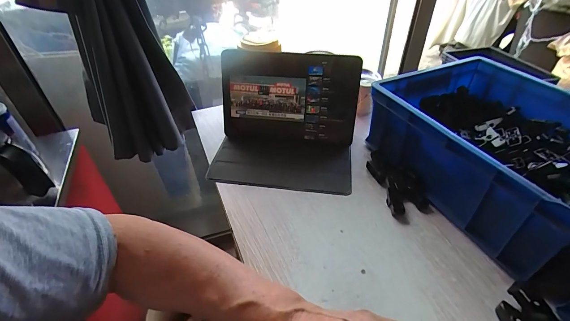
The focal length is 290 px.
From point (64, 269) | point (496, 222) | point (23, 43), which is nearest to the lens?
point (64, 269)

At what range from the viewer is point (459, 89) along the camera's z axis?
1.935 feet

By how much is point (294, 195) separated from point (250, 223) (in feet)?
0.292

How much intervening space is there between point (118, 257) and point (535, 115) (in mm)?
657

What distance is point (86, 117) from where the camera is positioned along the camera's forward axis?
0.855 meters

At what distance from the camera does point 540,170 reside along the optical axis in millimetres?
397

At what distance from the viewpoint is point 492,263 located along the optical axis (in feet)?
1.251

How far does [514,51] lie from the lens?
2.268 metres

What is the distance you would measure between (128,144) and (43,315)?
461mm

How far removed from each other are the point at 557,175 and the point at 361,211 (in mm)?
257

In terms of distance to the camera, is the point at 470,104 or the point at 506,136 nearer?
the point at 506,136

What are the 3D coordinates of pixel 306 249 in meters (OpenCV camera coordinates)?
(0.029, 0.123, 0.405)

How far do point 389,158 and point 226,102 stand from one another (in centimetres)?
31.3

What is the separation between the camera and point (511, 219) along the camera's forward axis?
35.0 centimetres

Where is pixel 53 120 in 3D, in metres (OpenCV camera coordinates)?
(-0.552, -0.095, 0.701)

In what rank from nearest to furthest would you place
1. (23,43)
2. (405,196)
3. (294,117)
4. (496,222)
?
(496,222), (405,196), (294,117), (23,43)

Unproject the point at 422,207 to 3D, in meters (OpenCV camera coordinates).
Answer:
(0.213, 0.072, 0.455)

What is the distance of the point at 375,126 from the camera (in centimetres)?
54.1

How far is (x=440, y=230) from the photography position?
0.427 metres

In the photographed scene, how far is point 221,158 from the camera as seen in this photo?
1.808 ft

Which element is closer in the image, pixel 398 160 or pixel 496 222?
pixel 496 222

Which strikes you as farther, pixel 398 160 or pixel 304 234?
pixel 398 160

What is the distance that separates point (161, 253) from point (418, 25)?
102.2cm
